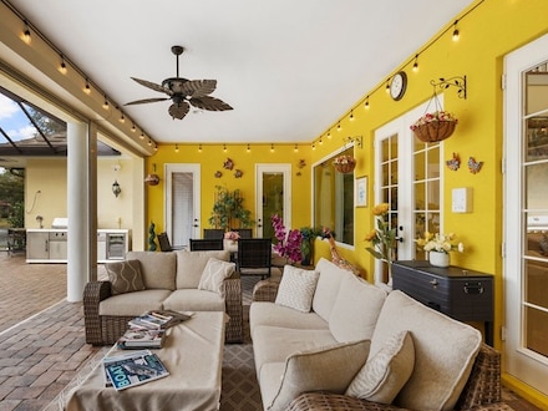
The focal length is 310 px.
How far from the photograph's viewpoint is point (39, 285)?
4893 millimetres

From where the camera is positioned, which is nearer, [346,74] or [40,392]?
[40,392]

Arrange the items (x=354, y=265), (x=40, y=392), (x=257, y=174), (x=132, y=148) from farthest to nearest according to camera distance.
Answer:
1. (x=257, y=174)
2. (x=132, y=148)
3. (x=354, y=265)
4. (x=40, y=392)

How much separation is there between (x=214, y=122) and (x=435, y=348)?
5.35 metres

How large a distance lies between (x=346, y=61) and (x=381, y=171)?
1548mm

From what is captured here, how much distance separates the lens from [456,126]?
10.2 feet

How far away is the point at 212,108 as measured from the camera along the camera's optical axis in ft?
11.2

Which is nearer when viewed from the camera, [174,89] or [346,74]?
[174,89]

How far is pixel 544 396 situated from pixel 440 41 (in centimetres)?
307

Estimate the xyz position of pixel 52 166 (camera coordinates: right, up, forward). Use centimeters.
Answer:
(-617, 109, 781)

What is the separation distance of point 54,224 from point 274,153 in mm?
5990

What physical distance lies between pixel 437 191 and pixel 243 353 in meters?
2.54

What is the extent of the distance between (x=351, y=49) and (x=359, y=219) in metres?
2.54

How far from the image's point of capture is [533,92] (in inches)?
103

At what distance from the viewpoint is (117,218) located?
7.90m

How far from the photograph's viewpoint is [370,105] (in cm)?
474

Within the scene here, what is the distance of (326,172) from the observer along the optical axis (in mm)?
7045

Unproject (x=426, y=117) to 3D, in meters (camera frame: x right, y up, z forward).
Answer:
(1.32, 0.78, 3.02)

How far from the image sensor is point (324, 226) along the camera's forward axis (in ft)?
23.2

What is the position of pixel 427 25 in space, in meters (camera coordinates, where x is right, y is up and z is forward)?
(1.40, 1.68, 3.20)

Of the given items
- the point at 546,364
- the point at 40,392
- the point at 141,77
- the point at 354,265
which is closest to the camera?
the point at 40,392

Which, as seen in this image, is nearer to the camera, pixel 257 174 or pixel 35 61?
pixel 35 61

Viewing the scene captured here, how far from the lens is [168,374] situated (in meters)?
1.62
